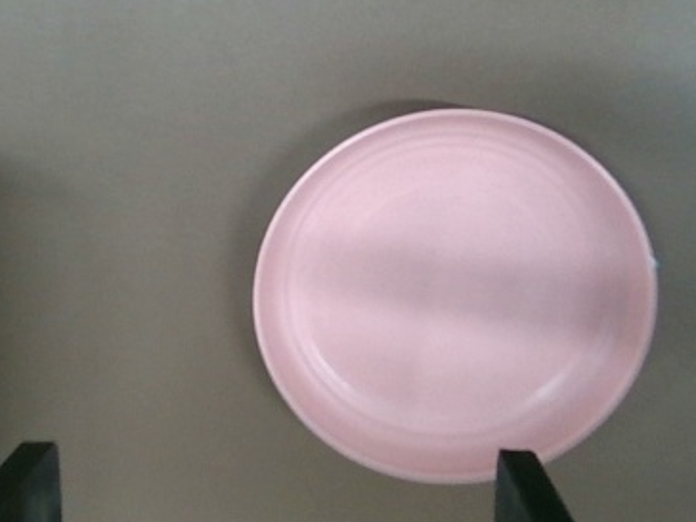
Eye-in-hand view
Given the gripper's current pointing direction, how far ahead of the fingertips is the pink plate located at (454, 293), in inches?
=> 9.1
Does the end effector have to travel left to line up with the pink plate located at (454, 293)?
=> no
